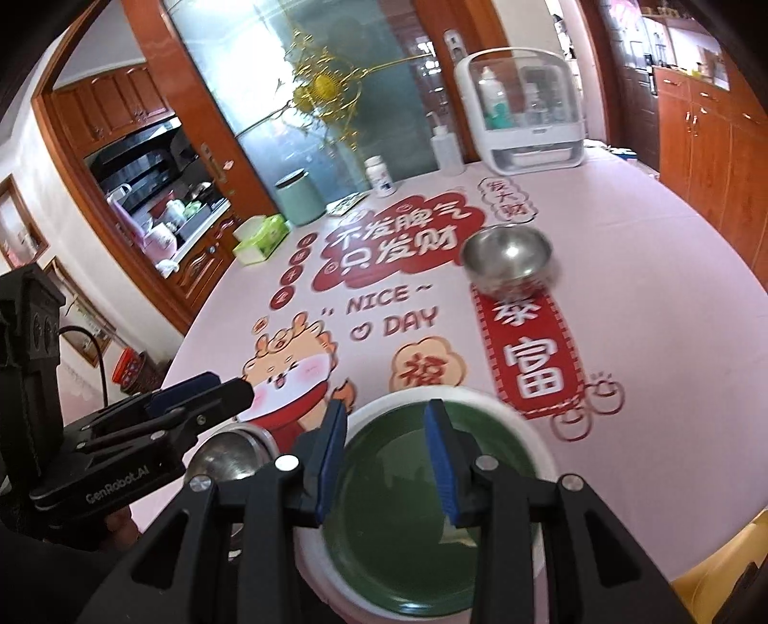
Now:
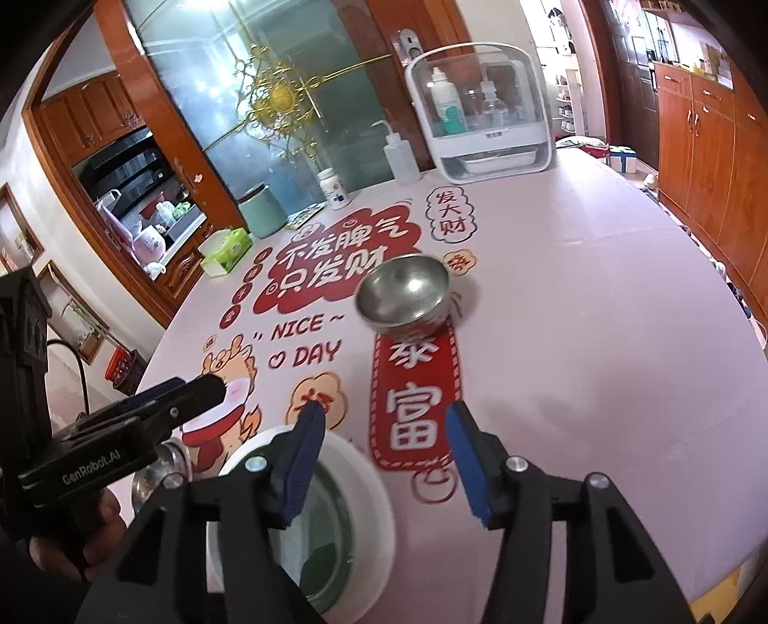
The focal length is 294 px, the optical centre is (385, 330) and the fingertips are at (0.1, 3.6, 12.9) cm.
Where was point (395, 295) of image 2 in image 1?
[500, 257]
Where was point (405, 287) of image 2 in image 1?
[507, 250]
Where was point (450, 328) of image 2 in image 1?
[543, 290]
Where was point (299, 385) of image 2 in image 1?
[399, 352]
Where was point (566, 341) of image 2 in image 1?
[639, 298]
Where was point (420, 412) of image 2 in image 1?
[540, 362]
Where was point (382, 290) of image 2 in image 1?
[484, 253]
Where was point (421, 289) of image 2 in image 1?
[523, 252]
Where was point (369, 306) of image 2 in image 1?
[477, 266]
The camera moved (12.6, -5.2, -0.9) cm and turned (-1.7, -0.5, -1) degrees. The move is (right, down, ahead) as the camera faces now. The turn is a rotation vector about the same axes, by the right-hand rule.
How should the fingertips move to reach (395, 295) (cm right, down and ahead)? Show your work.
Same point in image 1: (500, 257)
Lens distortion: too large to triangulate
Estimated depth ≈ 33.8 cm
Right of the camera = (x - centre x) * depth / focal length = (395 - 385) * 33.8 / 294 = 1.1 cm
Down from the camera = (y - centre y) * depth / focal length = (295 - 330) * 33.8 / 294 = -4.0 cm
Offset = (right, down, depth) - fingertips = (1.1, -4.0, 33.8) - (0.1, 3.6, 12.9) = (1.0, -7.6, 20.9) cm
Is that point where the fingertips would close? no
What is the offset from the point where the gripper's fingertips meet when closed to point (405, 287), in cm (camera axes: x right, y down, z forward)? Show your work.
Same point in image 1: (507, 250)
Lens distortion: too large to triangulate
Estimated depth ≈ 33.7 cm
Right of the camera = (x - centre x) * depth / focal length = (405 - 385) * 33.7 / 294 = 2.3 cm
Down from the camera = (y - centre y) * depth / focal length = (287 - 330) * 33.7 / 294 = -4.9 cm
Offset = (right, down, depth) - fingertips = (2.3, -4.9, 33.7) - (0.1, 3.6, 12.9) = (2.2, -8.5, 20.8) cm
Is that point where the fingertips would close? no
